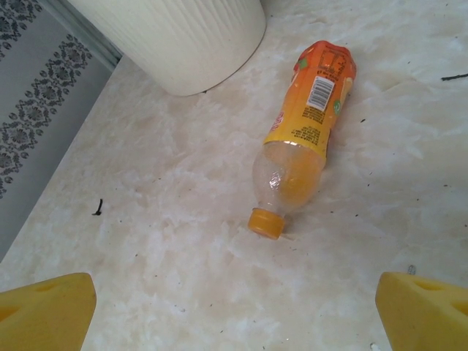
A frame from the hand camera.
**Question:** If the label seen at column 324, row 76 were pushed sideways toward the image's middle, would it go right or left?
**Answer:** Left

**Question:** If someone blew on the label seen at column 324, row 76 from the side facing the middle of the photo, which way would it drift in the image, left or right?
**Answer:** Right

